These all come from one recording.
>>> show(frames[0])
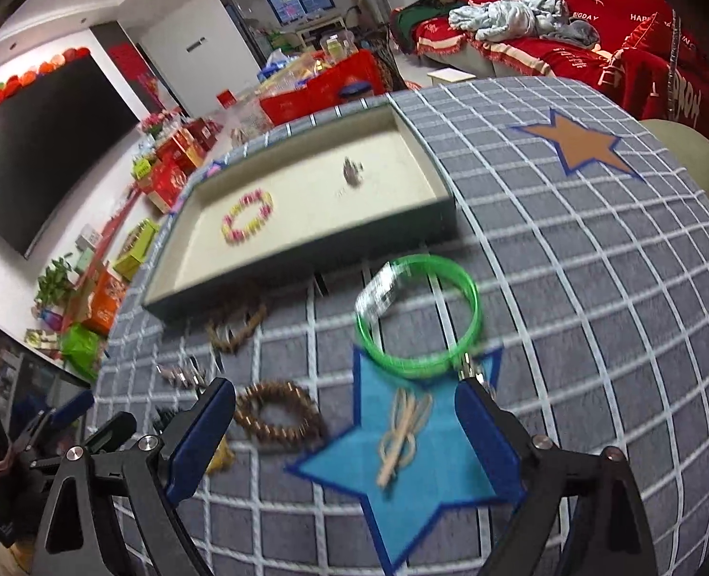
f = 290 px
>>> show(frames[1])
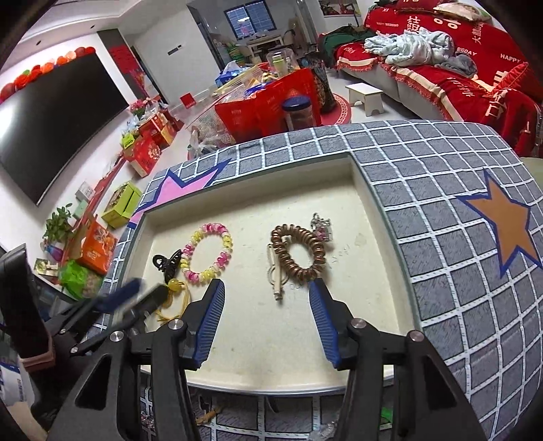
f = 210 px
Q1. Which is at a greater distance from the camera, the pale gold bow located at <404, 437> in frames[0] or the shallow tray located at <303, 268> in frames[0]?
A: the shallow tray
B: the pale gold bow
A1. A

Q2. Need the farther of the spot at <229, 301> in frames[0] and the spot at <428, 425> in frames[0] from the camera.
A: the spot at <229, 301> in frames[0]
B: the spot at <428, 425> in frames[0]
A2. A

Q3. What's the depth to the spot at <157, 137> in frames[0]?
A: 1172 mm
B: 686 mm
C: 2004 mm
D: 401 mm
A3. C

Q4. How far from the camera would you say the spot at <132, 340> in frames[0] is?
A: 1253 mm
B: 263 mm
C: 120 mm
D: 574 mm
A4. B

